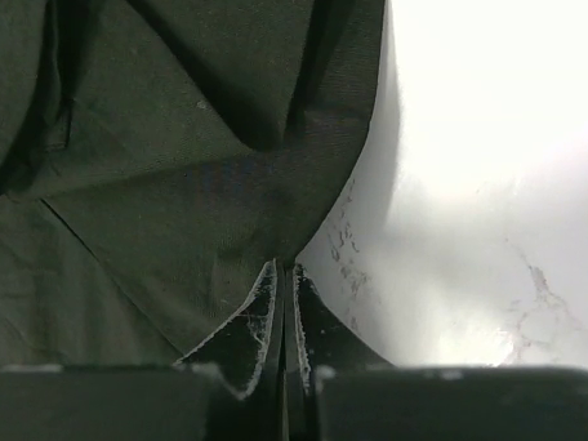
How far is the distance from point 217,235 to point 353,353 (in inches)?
4.32

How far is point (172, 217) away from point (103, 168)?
3.3cm

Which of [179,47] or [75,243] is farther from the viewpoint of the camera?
[75,243]

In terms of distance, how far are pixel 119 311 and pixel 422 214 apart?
14.9cm

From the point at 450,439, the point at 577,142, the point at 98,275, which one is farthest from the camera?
the point at 98,275

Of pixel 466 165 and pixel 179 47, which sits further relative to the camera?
pixel 179 47

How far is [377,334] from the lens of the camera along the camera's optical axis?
0.168 m

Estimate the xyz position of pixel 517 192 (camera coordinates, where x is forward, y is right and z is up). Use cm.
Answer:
(13.3, 5.9, 0.7)

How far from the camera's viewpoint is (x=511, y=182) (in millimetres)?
133

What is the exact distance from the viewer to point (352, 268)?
0.166 metres

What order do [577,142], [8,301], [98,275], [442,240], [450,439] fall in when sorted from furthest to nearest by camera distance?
[8,301] → [98,275] → [442,240] → [577,142] → [450,439]

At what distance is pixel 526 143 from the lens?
128mm

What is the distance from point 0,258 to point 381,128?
225 millimetres

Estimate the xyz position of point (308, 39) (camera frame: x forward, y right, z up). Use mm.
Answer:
(144, 4, 52)

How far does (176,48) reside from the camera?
162mm

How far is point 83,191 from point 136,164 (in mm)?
48

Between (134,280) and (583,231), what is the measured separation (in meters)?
0.168

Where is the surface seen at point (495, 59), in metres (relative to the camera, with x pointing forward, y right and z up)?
(0.127, 0.052, 0.041)

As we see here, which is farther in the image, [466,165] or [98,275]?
[98,275]

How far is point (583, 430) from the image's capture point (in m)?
0.032

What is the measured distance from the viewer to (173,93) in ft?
0.531

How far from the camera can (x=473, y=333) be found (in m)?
0.150

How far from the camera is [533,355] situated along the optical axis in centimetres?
14.2
